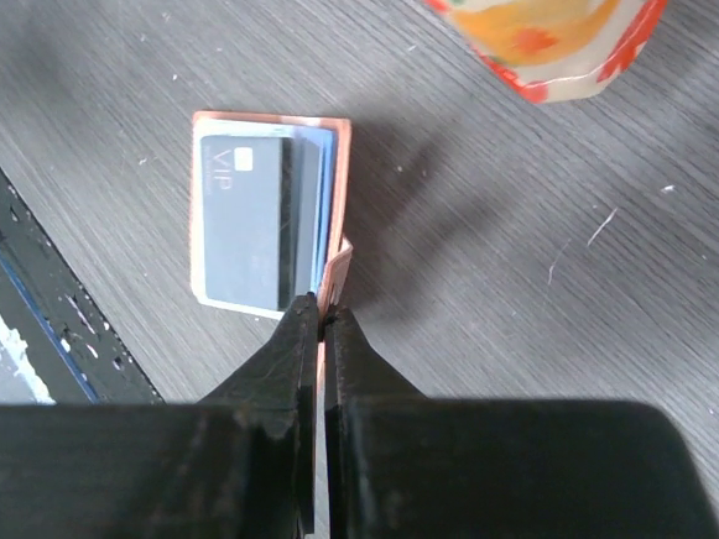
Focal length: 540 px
how far away is the black VIP credit card @ (x=243, y=161) from the camera in this shot
Measure in millimeters. Digits only. 262
I'd like the real length of the black VIP credit card @ (x=243, y=161), please. Measure in millimeters. Digits only. 84
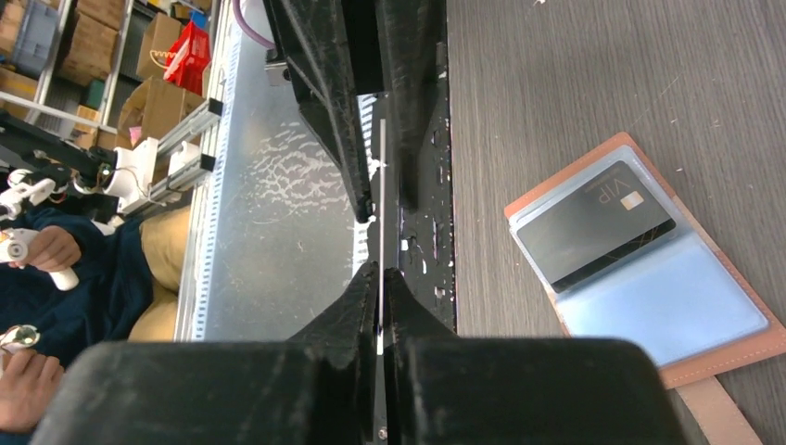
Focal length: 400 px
how far away is the card holder from the camera in this shot
Measure in millimeters. Digits only. 240
I'd like the real length of the black credit card, please. Measure in millimeters. Digits only. 84
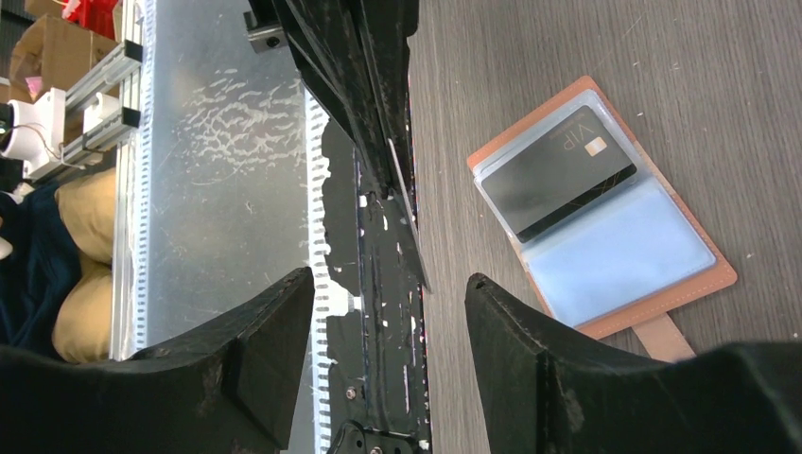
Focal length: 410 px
how far away is the black credit card from the camera in this shot
Measure in millimeters. Digits only. 263
I'd like the real length of the card holder @ (x=625, y=260), please. Measure in millimeters. Digits only. 160
